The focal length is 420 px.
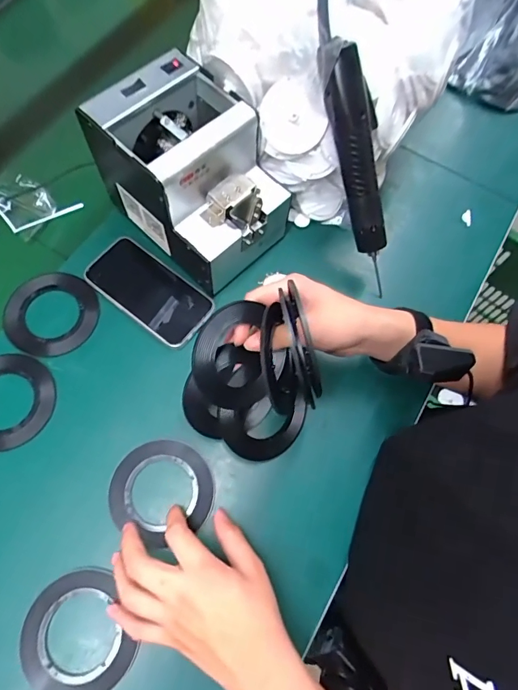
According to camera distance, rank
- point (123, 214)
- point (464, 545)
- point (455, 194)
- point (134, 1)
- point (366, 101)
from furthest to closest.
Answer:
1. point (134, 1)
2. point (455, 194)
3. point (123, 214)
4. point (366, 101)
5. point (464, 545)

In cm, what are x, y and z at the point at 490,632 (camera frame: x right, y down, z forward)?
(12.5, 15.6, 22.7)

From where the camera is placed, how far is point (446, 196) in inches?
22.74

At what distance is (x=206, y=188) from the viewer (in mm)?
441

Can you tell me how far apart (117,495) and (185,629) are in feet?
0.454

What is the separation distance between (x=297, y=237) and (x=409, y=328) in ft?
0.687

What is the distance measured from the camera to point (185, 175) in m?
0.385

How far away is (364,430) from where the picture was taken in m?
0.449

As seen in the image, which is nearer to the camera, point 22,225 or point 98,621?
point 98,621

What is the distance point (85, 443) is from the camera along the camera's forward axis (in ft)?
1.436

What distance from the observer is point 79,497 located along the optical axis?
422 millimetres

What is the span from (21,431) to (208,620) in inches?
10.33

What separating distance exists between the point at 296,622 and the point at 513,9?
2.990 feet

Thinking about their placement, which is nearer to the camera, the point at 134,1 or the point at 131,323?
the point at 131,323

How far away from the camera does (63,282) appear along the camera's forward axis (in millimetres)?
484

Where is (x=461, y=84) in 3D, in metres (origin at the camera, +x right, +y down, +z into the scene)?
(0.311, -0.400, 0.644)

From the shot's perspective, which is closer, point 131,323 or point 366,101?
point 366,101

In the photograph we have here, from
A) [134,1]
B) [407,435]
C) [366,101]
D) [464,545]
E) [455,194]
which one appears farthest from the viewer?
[134,1]

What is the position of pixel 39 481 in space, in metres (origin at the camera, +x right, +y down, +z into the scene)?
(-0.220, 0.137, 0.421)

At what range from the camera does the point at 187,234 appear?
0.428 metres

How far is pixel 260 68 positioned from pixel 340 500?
427mm

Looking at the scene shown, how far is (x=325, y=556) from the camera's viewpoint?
1.315 ft

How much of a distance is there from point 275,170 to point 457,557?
1.346 feet
